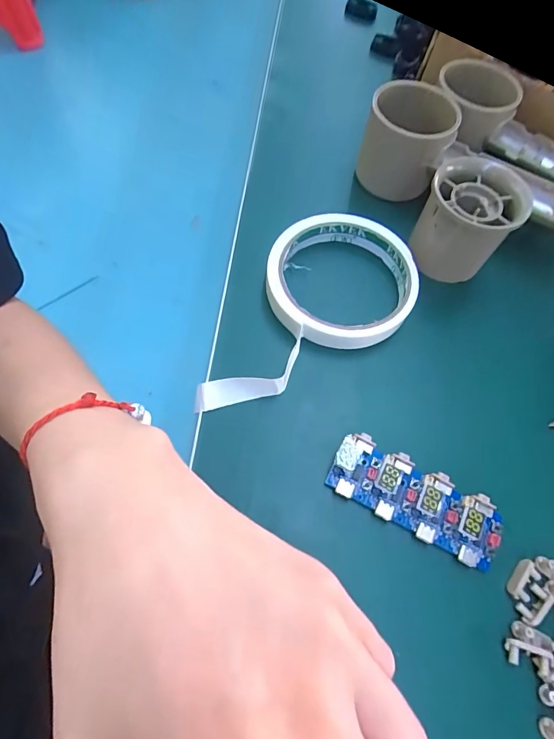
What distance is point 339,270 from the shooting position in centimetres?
29.7

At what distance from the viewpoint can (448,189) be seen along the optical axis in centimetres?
24.9

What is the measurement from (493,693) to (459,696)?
15 millimetres

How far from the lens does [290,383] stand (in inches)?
9.18

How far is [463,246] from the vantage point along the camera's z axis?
0.25 metres

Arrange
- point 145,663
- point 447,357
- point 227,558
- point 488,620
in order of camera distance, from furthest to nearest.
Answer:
point 447,357 → point 488,620 → point 227,558 → point 145,663

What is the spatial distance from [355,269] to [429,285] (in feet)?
0.17

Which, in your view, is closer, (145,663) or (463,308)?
(145,663)

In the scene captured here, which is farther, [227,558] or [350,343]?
[350,343]

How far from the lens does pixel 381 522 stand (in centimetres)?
20.6

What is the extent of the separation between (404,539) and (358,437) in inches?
2.13

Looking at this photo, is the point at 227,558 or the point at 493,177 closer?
the point at 227,558

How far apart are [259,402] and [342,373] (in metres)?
0.05

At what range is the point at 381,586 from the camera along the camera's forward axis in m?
0.20

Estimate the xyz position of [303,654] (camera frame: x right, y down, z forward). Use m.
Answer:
(0.007, 0.079, 0.114)

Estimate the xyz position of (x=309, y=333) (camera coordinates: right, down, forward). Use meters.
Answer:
(0.019, -0.021, 0.237)

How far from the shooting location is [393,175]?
277 mm

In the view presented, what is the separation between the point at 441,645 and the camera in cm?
19.3

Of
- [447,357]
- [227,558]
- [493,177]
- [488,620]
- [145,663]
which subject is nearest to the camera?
[145,663]

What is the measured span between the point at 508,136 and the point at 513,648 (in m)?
0.34

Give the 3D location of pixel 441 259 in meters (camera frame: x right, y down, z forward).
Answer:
(0.107, -0.071, 0.265)

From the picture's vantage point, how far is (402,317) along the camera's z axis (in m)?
0.24

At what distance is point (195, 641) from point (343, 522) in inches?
4.52
